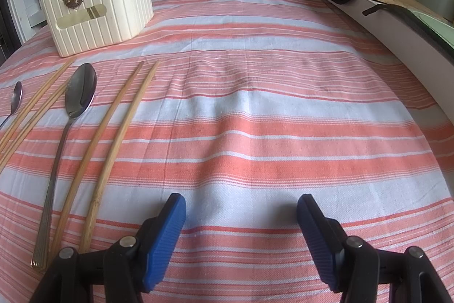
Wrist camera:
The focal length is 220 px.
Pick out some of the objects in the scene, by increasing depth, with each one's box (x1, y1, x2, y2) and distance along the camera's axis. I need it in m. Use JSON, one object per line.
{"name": "wooden chopstick", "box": [48, 62, 144, 260], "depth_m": 0.137}
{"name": "metal spoon", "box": [31, 63, 97, 270], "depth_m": 0.174}

